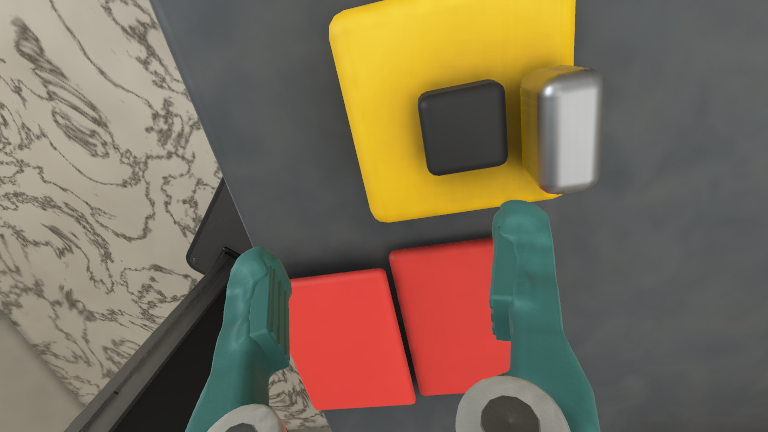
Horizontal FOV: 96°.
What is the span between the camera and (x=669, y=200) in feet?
0.678

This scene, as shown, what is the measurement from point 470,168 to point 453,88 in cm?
2.9

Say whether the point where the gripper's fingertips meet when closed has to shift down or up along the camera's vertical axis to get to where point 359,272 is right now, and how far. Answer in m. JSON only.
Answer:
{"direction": "down", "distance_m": 0.025}

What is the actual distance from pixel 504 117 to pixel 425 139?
28 millimetres

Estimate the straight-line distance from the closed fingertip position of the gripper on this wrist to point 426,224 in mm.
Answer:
107

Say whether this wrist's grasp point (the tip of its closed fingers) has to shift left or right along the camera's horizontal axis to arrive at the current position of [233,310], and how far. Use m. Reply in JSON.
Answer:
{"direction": "left", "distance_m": 0.045}

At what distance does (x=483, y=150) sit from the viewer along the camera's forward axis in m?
0.124

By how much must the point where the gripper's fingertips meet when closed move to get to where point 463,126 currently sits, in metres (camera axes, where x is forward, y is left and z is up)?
(-0.002, -0.027, 0.043)

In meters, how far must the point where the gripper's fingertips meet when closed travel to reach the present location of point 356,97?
0.061

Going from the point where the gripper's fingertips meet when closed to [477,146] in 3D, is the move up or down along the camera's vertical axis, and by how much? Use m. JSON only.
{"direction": "up", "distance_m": 0.036}

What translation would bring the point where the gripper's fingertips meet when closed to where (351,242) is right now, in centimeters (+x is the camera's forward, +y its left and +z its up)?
(11.4, 2.3, -0.6)

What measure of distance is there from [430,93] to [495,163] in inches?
1.35

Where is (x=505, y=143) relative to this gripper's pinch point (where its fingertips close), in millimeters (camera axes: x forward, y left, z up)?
(0, -43, 37)

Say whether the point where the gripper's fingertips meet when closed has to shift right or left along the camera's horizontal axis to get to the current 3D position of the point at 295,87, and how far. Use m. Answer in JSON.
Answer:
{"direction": "left", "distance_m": 0.050}

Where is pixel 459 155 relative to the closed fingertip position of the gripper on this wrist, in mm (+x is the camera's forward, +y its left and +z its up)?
(2, -27, 33)

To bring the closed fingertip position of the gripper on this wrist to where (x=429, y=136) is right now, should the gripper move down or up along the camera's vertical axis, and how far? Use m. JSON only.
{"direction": "up", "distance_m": 0.040}

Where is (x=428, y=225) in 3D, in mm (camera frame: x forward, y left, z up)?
(226, -29, -6)

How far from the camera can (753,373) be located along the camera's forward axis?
26.1cm

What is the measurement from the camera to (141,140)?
42.88 inches

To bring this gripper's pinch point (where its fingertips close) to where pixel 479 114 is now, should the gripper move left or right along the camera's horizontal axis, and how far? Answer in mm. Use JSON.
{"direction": "right", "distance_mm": 32}
